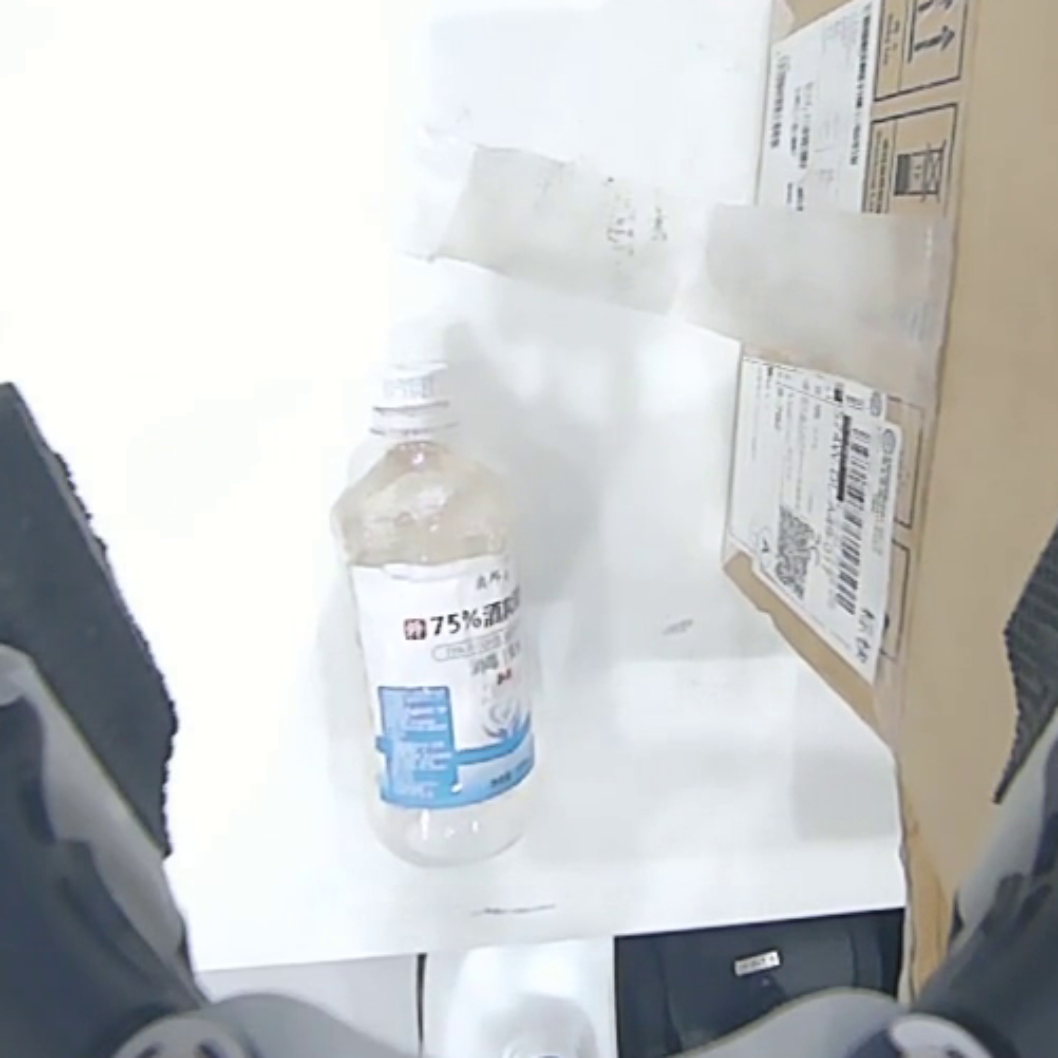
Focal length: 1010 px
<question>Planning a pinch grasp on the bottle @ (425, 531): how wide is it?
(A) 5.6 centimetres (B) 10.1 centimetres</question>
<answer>A</answer>
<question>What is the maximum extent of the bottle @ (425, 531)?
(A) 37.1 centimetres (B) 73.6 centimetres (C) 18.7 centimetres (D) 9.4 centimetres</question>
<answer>C</answer>
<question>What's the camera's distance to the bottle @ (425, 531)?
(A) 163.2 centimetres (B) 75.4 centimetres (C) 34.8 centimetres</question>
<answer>C</answer>
